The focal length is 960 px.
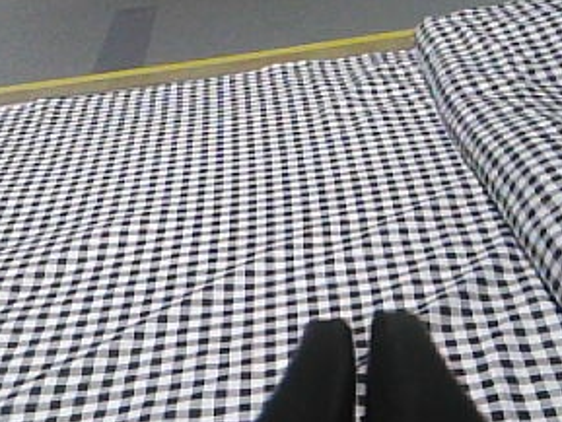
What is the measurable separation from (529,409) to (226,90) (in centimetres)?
83.3

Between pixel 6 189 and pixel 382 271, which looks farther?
pixel 6 189

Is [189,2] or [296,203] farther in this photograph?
[189,2]

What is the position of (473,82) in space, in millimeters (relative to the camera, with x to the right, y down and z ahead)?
(246, -163, 1207)

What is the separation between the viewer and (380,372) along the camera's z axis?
10.5cm

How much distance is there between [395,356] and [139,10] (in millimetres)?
3778

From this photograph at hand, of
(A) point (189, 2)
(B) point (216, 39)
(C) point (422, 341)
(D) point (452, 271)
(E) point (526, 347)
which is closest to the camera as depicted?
(C) point (422, 341)

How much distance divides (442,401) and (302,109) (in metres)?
1.254

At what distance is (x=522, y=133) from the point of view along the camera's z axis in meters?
1.038

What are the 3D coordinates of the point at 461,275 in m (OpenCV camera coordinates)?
(0.174, 0.062, 0.922)

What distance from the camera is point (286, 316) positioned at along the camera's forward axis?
919 mm

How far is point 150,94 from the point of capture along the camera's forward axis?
1.501 m

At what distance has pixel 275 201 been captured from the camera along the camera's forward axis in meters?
1.117

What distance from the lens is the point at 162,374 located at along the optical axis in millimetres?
876

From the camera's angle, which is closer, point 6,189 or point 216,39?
point 6,189

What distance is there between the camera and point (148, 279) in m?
1.016

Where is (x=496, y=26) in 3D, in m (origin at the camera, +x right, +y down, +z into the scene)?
(0.308, -0.263, 1.342)

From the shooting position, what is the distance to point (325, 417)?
9.3 cm

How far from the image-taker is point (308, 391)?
0.098 metres

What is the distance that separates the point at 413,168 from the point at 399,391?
1.048m

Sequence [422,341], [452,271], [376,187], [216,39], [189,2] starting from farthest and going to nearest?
[189,2] > [216,39] > [376,187] > [452,271] > [422,341]

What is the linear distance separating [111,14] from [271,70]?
240.4cm

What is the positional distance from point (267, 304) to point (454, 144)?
360mm
